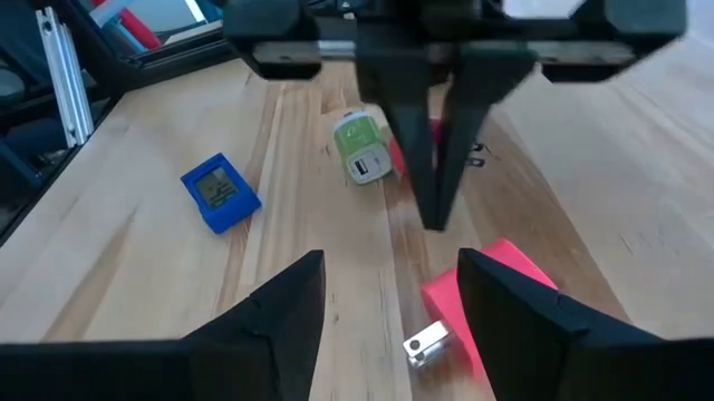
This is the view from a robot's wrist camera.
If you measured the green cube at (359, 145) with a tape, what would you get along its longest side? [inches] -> approx. 1.8 in
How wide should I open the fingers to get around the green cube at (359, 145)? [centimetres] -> approx. 2.6 cm
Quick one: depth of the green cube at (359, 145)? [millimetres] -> approx. 208 mm
